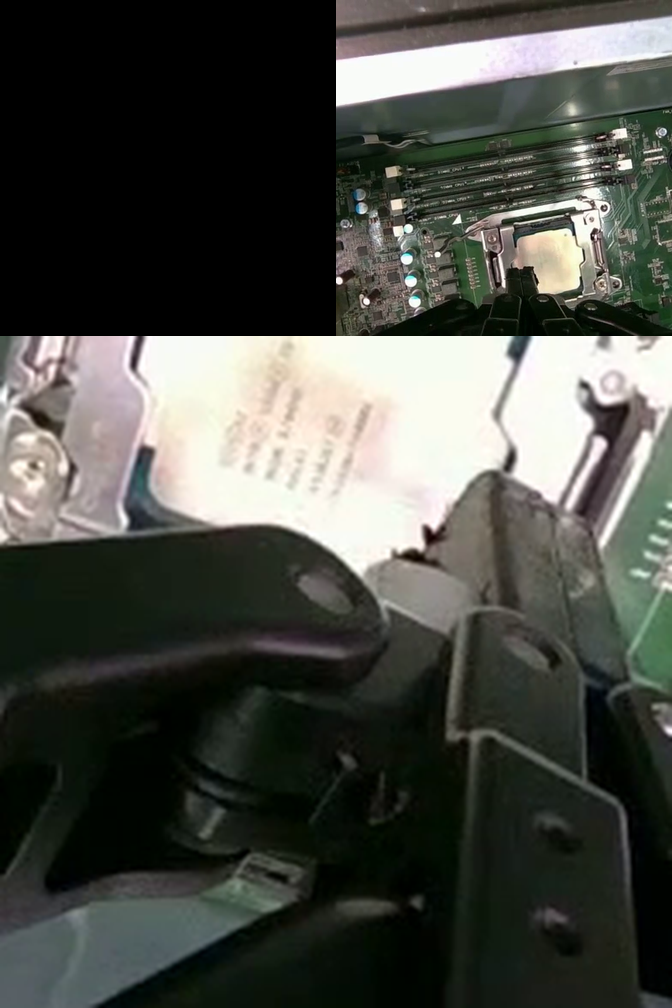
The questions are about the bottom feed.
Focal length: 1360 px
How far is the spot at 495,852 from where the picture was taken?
8.9 cm
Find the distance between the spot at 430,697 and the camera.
11.8 cm
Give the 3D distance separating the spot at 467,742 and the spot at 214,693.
2.0 cm
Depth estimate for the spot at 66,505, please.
19.1 cm
